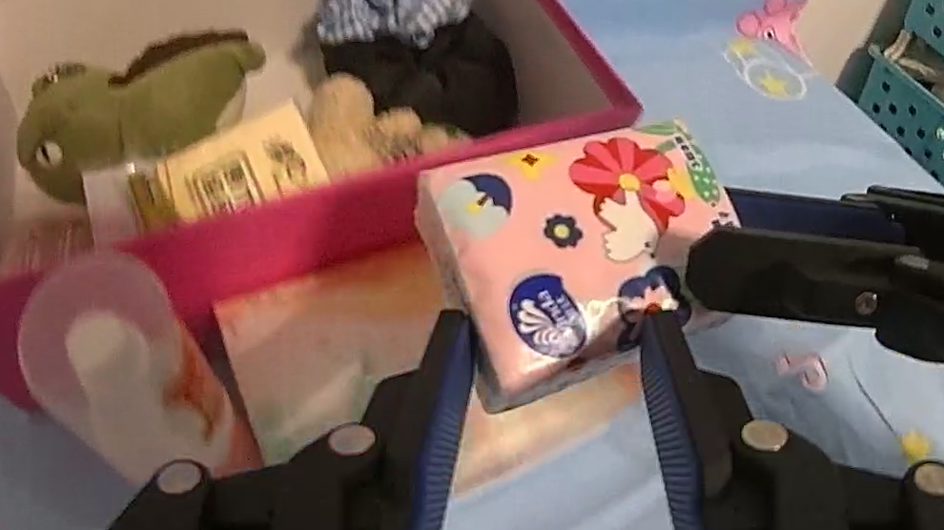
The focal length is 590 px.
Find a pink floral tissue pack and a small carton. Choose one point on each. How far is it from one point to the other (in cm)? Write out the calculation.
Pink floral tissue pack: at (571, 251), depth: about 12.5 cm
Small carton: at (237, 174), depth: about 18.7 cm
Difference across the image: about 11.8 cm
Depth difference = 18.7 - 12.5 = 6.2 cm
Distance = sqrt(difference across the image^2 + depth difference^2) = sqrt(11.8^2 + 6.2^2) = 13.3 cm
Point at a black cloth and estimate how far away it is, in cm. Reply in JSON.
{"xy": [438, 70], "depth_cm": 27.7}
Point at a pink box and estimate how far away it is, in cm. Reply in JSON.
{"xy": [485, 203], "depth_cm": 12.6}
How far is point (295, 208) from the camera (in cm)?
16.2
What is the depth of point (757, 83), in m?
0.45
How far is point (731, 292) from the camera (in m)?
0.12
